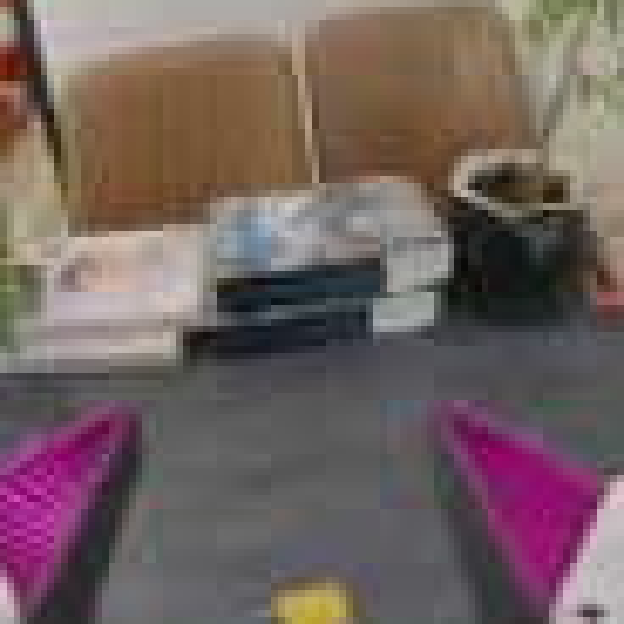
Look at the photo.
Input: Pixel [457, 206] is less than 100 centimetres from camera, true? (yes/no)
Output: Yes
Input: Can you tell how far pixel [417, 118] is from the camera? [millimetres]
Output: 1044 millimetres
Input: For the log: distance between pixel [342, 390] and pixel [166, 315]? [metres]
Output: 0.166 metres
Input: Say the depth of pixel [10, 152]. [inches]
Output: 126.1 inches
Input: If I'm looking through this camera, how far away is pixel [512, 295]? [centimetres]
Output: 51.2 centimetres
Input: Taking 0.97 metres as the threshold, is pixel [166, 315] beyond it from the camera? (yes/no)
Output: No
